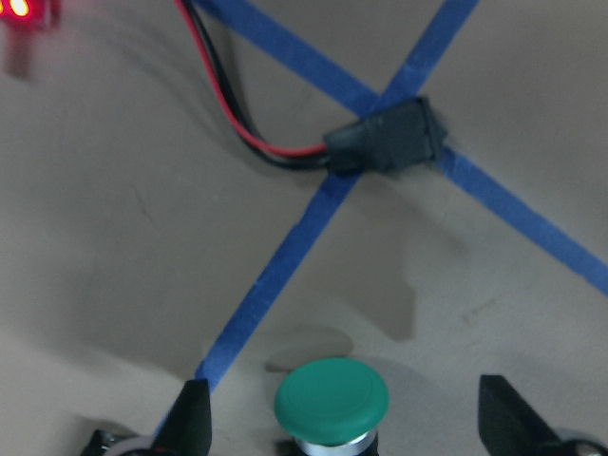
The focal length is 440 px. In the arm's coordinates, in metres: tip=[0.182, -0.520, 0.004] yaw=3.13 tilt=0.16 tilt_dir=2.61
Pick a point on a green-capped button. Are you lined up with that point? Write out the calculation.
Green-capped button: pixel (332, 399)
Spot straight below the gripper: (340, 387)
Error right in the image ≈ -0.005 m
Error up in the image ≈ 0.003 m
Image right, in the arm's axes = (cos(yaw), sin(yaw)) = (cos(3.13), sin(3.13)) = (-1.000, 0.012)
Image up, in the arm's axes = (-sin(yaw), cos(yaw)) = (-0.012, -1.000)
Move = error right × image right + error up × image up = -0.005 × (-1.000, 0.012) + 0.003 × (-0.012, -1.000) = (0.005, -0.003) m
Target = tip + move = (0.182, -0.520) + (0.005, -0.003) = (0.187, -0.523) m
Length of the move = √(0.005² + (-0.003)²) = 0.006 m
Lined up (within 0.02 m)? 0.006 < 0.02, so yes
